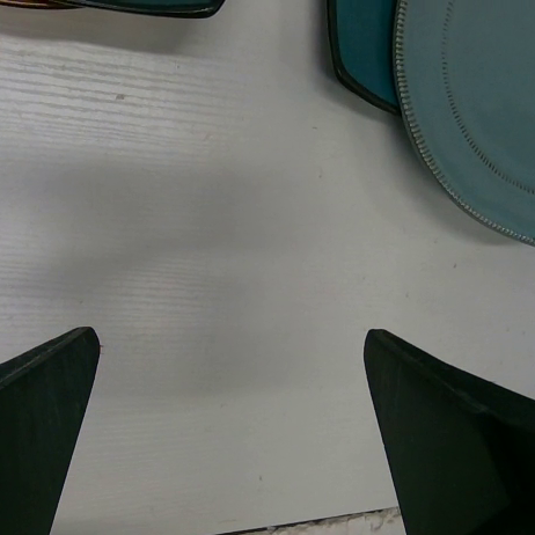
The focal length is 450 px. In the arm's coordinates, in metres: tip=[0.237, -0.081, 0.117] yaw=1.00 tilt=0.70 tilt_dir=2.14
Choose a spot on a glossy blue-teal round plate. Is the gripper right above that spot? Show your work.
Glossy blue-teal round plate: at (511, 83)
Going straight down, the gripper lands at: (174, 270)
Gap right in the image: about 0.188 m
Gap up in the image: about 0.099 m
Image right, in the arm's axes = (cos(yaw), sin(yaw)) = (cos(1.00), sin(1.00)) = (0.540, 0.841)
Image up, in the arm's axes = (-sin(yaw), cos(yaw)) = (-0.841, 0.540)
Move = gap right * image right + gap up * image up = 0.188 * (0.540, 0.841) + 0.099 * (-0.841, 0.540) = (0.018, 0.212) m
Goal = tip + move = (0.237, -0.081) + (0.018, 0.212) = (0.255, 0.131) m
Distance to move = sqrt(0.018^2 + 0.212^2) = 0.213 m
Lined up (within 0.02 m)? 0.213 >= 0.02, so no
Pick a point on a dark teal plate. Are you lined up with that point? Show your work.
Dark teal plate: at (361, 23)
Going straight down, the gripper lands at: (174, 270)
Gap right in the image: about 0.091 m
Gap up in the image: about 0.121 m
Image right, in the arm's axes = (cos(yaw), sin(yaw)) = (cos(1.00), sin(1.00)) = (0.540, 0.841)
Image up, in the arm's axes = (-sin(yaw), cos(yaw)) = (-0.841, 0.540)
Move = gap right * image right + gap up * image up = 0.091 * (0.540, 0.841) + 0.121 * (-0.841, 0.540) = (-0.053, 0.142) m
Goal = tip + move = (0.237, -0.081) + (-0.053, 0.142) = (0.184, 0.061) m
Distance to move = sqrt((-0.053)^2 + 0.142^2) = 0.152 m
Lined up (within 0.02 m)? 0.152 >= 0.02, so no
